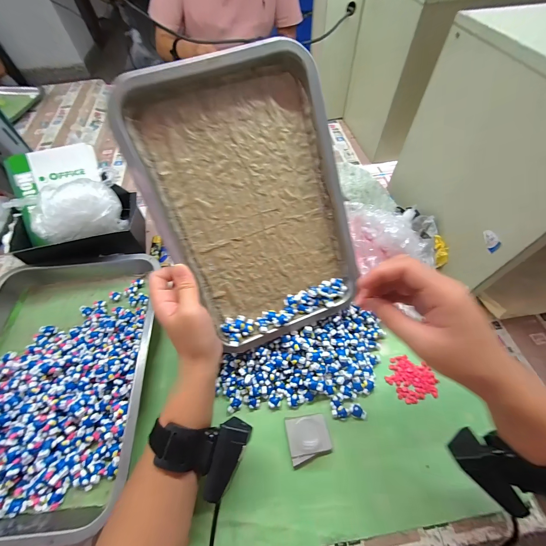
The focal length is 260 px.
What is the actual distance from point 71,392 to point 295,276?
0.332 metres

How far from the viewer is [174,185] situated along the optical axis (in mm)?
281

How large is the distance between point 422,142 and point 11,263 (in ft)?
2.507

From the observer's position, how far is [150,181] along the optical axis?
0.859 ft

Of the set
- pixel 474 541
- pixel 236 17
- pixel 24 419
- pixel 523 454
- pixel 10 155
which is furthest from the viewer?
pixel 236 17

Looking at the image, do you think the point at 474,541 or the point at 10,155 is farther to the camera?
the point at 10,155

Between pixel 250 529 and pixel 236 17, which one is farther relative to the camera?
pixel 236 17

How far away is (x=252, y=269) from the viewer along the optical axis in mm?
330

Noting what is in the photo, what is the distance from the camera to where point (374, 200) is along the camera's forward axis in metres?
0.536

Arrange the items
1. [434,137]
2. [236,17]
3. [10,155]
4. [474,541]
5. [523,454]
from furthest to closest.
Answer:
[236,17] > [10,155] > [434,137] > [474,541] > [523,454]

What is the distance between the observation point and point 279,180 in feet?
1.004

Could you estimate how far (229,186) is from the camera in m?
0.295

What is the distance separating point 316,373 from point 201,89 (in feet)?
1.143

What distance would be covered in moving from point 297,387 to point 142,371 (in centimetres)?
20.2

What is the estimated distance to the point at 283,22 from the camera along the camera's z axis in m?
0.966

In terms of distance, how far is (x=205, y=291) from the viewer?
316 mm

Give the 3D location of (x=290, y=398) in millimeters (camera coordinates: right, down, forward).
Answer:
(23, 165, 339)

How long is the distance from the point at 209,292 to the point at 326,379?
0.193 metres

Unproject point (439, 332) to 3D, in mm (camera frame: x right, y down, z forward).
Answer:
(128, 46, 199)

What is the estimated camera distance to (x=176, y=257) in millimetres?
295

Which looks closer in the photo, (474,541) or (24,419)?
(474,541)

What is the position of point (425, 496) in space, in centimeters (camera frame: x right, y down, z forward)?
(17.0, 24.8, 28.8)

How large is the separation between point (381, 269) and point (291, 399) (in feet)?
0.709
